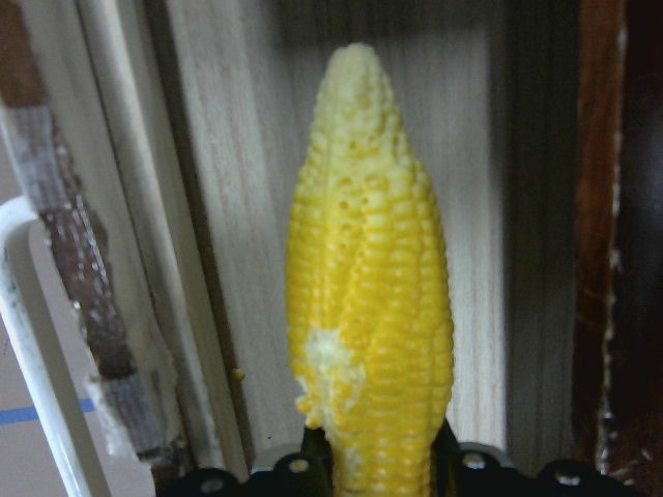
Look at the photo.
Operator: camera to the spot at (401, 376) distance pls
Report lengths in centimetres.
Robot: 12.0 cm
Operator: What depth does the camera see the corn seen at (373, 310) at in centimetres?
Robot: 11.6 cm
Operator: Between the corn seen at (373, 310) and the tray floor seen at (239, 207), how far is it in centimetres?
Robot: 7.7 cm
